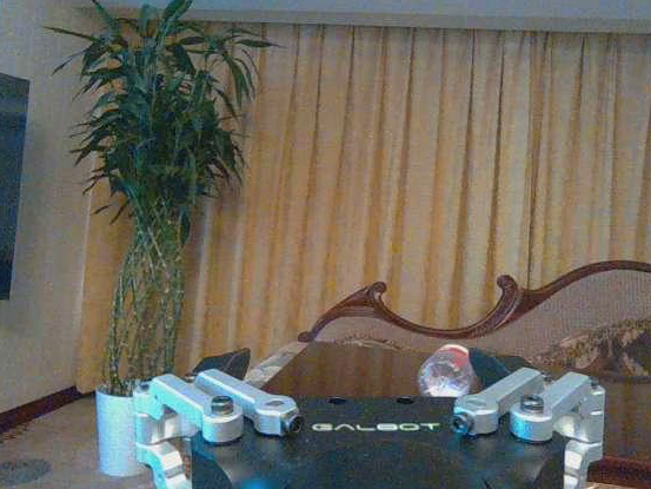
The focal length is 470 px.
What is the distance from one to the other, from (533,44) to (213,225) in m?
2.106

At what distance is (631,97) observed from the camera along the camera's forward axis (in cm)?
252.5

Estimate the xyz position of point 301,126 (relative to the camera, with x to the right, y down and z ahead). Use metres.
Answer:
(-0.136, -0.694, 2.747)

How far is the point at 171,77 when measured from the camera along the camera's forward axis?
2.221m

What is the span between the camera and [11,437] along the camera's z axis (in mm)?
2270

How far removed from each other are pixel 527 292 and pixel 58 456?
2.245 m

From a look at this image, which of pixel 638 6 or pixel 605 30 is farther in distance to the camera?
pixel 605 30

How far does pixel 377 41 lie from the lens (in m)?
2.714

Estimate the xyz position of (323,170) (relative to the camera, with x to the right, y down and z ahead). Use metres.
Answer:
(-0.011, -0.433, 2.720)

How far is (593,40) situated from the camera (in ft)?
8.459

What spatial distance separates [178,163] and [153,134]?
162 millimetres

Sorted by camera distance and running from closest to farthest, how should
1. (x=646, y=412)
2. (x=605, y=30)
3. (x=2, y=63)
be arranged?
(x=646, y=412) < (x=2, y=63) < (x=605, y=30)

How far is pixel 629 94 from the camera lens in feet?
8.293

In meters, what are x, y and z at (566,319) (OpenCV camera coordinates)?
(1.025, 0.320, 1.930)

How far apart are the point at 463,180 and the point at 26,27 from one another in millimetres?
2371

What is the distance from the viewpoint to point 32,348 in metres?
2.522

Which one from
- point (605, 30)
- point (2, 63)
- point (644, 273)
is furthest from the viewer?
point (605, 30)

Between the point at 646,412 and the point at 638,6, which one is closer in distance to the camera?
the point at 646,412

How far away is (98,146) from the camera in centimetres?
209.8

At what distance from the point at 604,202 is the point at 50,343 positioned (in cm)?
319.9

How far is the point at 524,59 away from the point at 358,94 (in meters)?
0.943

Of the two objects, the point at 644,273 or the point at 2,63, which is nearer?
the point at 644,273

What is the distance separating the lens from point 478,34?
2628mm
